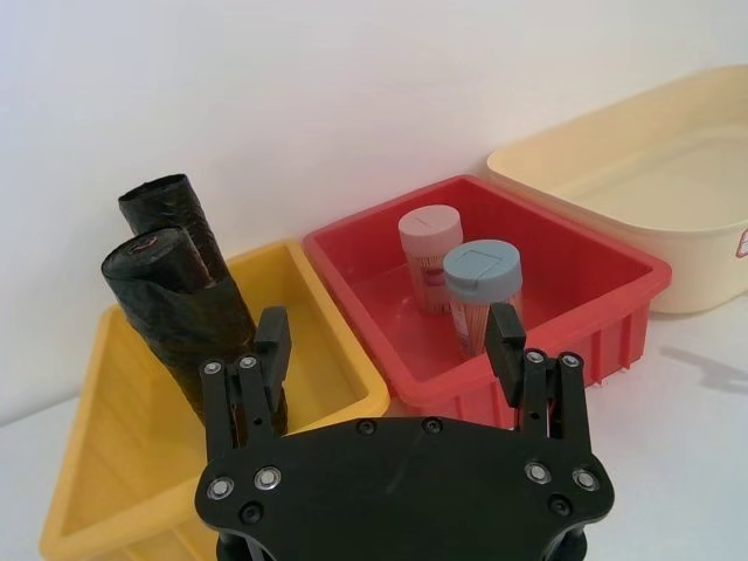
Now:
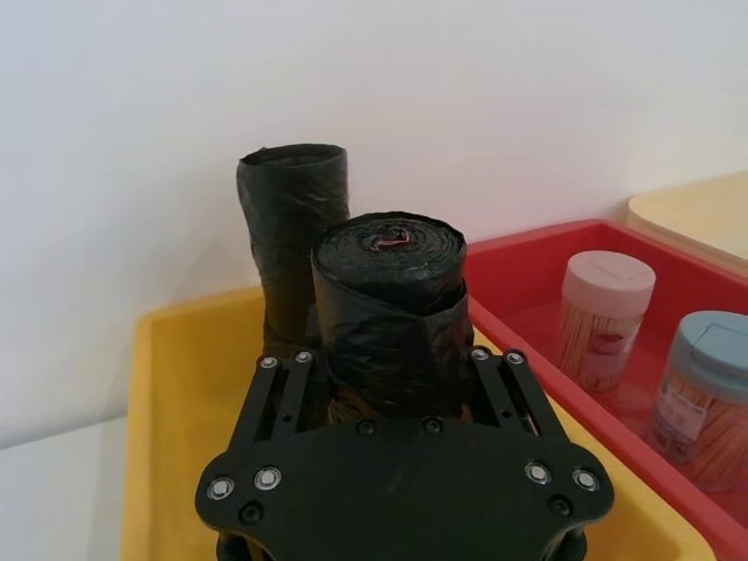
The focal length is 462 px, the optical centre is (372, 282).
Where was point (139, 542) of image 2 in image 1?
[77, 437]
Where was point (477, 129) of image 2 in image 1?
[315, 129]
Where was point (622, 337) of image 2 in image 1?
[442, 269]
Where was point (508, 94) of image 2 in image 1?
[334, 97]
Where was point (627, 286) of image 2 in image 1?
[435, 231]
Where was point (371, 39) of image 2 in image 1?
[203, 87]
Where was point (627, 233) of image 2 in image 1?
[475, 183]
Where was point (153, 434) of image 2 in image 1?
[98, 383]
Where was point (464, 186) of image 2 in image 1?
[320, 174]
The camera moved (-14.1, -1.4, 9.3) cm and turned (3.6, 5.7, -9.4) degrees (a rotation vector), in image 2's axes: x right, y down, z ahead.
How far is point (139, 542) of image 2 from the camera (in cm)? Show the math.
Same point in image 1: (77, 437)
Lens distortion: small
Corrected for the turn = (77, 437) rotated by (-3.6, -5.7, 9.4) degrees = (-26, 423)
Shift in x = -26 - 139 = -165 px
Pixels from centre = -26 - 372 = -398 px
Depth = (focal length · move right - pixels from centre · move ahead) / shift = (462 · (-14.1) - (-398) · 9.3) / (-165) = (-6514.2 - (-3701.4)) / (-165) = -2812.8 / (-165) = 17.0 cm
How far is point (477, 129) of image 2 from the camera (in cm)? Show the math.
Same point in image 1: (315, 129)
Lens distortion: small
Corrected for the turn = (315, 129) rotated by (-3.6, -5.7, 9.4) degrees = (293, 148)
Shift in x = 293 - 477 = -184 px
Pixels from centre = 293 - 372 = -79 px
Depth = (focal length · move right - pixels from centre · move ahead) / shift = (462 · (-14.1) - (-79) · 9.3) / (-184) = (-6514.2 - (-734.7)) / (-184) = -5779.5 / (-184) = 31.4 cm
